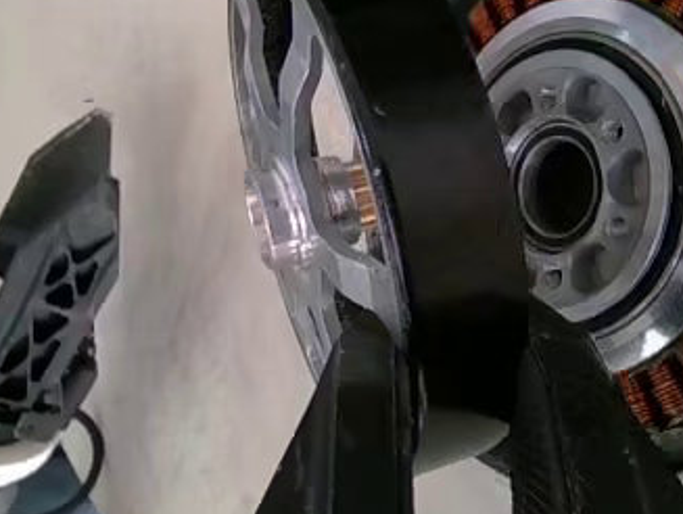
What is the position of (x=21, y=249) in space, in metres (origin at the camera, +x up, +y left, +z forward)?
(0.002, 0.086, 0.223)

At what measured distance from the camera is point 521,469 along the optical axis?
0.079 metres

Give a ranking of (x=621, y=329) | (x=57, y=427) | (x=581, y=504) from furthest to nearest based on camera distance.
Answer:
(x=57, y=427), (x=621, y=329), (x=581, y=504)

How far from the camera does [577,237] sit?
0.117 metres

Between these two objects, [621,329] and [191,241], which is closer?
[621,329]

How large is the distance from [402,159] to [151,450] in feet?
0.860

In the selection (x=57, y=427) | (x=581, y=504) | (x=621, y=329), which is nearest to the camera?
(x=581, y=504)

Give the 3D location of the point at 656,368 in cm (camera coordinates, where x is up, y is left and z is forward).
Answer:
(-1.5, -4.3, 11.2)

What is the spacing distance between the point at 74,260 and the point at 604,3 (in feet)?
0.538

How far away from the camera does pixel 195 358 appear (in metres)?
0.284

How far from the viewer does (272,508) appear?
0.070 metres

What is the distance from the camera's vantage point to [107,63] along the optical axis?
0.340m

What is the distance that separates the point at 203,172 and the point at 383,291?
0.198m

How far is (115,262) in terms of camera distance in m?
0.239

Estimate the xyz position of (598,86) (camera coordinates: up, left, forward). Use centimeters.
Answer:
(2.4, -3.6, 11.4)

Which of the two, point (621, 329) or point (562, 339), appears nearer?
point (562, 339)

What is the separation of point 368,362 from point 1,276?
0.589 ft

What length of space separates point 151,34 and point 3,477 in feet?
0.530

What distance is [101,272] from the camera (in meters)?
0.235

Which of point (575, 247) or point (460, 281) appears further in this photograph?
point (575, 247)

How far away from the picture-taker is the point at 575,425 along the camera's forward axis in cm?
7.3

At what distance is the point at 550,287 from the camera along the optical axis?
0.120m

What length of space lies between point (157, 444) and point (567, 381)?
255 mm
